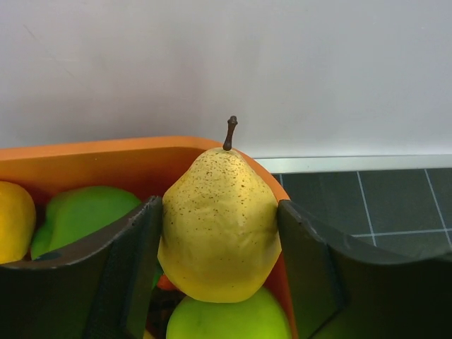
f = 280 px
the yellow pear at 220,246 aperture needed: 6 cm
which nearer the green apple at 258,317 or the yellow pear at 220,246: the yellow pear
